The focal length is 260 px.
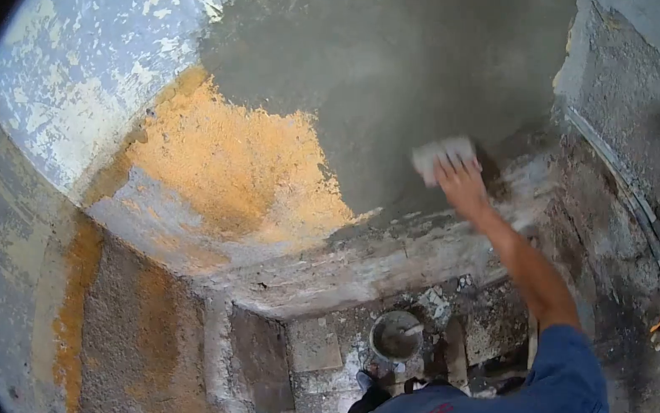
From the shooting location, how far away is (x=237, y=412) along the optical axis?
35.74 inches

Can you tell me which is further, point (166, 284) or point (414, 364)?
point (414, 364)

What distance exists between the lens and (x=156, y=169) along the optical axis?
1.903ft

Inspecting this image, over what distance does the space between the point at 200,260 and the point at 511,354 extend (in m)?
1.642

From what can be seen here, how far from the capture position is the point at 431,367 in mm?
1143

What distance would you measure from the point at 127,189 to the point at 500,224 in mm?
964

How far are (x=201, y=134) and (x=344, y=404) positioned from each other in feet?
5.037

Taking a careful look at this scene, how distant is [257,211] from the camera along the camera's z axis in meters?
0.770

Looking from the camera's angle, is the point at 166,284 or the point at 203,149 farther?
the point at 166,284

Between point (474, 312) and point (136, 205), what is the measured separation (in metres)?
1.660

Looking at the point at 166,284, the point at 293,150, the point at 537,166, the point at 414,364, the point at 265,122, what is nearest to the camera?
the point at 265,122

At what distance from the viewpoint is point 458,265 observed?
1198mm

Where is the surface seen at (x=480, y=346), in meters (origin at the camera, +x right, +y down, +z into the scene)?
(0.803, 0.753, 1.078)

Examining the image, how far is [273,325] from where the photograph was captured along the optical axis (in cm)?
148.5

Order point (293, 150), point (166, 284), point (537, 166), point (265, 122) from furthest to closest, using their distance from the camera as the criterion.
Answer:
point (166, 284)
point (537, 166)
point (293, 150)
point (265, 122)

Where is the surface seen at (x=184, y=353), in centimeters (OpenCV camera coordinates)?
(-68.0, 64.2, 89.9)

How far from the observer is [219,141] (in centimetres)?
55.8

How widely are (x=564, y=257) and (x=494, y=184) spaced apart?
0.506 m

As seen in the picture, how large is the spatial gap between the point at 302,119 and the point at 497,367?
4.897 feet

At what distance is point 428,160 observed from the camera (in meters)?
0.569

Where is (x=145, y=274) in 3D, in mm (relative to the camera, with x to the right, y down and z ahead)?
(-795, 267, 868)

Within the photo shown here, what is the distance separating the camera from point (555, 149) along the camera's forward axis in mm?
638
